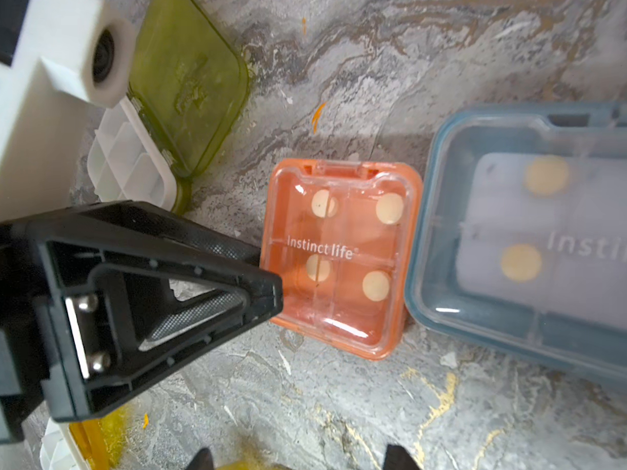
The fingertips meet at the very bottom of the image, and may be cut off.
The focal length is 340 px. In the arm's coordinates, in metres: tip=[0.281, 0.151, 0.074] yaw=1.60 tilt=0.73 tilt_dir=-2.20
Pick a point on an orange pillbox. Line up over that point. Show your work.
Orange pillbox: pixel (342, 210)
Where the gripper would land: (392, 393)
Offset right in the picture: about -0.015 m
Offset up in the picture: about 0.072 m
Picture right, in the arm's axes = (cos(yaw), sin(yaw)) = (cos(1.60), sin(1.60)) = (-0.029, 1.000)
Picture up, in the arm's axes = (-sin(yaw), cos(yaw)) = (-1.000, -0.029)
Move = offset right * picture right + offset up * picture up = -0.015 * (-0.029, 1.000) + 0.072 * (-1.000, -0.029) = (-0.072, -0.017) m
Target = tip + move = (0.281, 0.151) + (-0.072, -0.017) = (0.209, 0.134) m
Distance to move = sqrt((-0.072)^2 + (-0.017)^2) = 0.074 m
Already lined up (within 0.02 m)? 0.074 >= 0.02, so no
